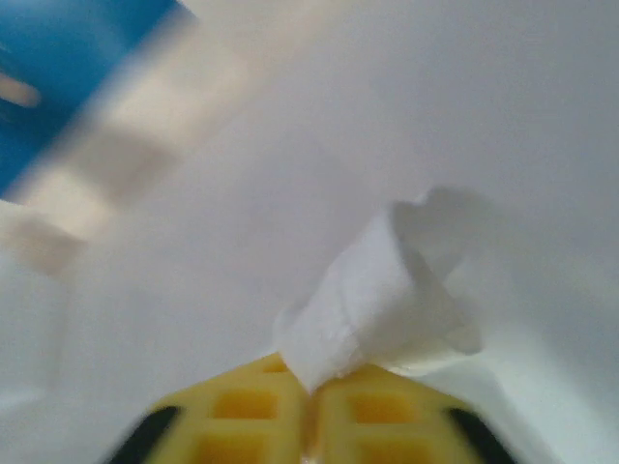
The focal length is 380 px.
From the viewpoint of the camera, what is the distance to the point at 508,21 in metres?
0.35

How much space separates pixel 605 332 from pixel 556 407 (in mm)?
55

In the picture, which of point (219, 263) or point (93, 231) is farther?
point (93, 231)

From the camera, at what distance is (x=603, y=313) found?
0.769 ft

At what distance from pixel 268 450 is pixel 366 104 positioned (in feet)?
1.31

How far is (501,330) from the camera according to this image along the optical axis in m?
0.26

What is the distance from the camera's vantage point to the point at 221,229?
47.2 cm

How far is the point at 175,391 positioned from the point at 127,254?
9.80 inches

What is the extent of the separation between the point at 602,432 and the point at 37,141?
2.205 feet

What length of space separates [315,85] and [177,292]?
0.31 metres

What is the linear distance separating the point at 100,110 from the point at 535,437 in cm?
58.9

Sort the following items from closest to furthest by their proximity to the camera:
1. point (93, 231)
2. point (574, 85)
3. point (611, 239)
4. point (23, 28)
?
point (611, 239) → point (574, 85) → point (23, 28) → point (93, 231)

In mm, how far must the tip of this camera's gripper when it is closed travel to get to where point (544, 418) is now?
217

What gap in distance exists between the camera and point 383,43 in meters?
0.43

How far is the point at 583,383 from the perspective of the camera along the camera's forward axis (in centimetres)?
22.8

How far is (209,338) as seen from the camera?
0.42 meters

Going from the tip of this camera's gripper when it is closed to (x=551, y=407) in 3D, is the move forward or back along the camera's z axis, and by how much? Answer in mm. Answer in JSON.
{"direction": "forward", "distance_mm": 139}

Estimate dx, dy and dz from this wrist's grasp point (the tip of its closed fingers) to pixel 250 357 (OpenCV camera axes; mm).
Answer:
(-57, 90, 282)

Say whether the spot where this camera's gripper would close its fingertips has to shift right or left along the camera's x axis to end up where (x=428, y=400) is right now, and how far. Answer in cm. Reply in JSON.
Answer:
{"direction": "right", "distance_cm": 2.0}

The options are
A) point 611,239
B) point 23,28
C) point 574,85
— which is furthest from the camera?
point 23,28

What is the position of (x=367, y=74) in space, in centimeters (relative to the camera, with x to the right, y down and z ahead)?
(6.7, -17.7, 42.6)

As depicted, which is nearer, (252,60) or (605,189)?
(605,189)

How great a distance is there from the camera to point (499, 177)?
0.30 meters

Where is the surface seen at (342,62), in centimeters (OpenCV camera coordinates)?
(4.3, -20.5, 45.8)

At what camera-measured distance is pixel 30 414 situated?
1.875 feet

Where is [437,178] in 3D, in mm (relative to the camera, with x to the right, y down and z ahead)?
(114, -47, 332)

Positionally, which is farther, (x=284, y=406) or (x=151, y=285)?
(x=151, y=285)
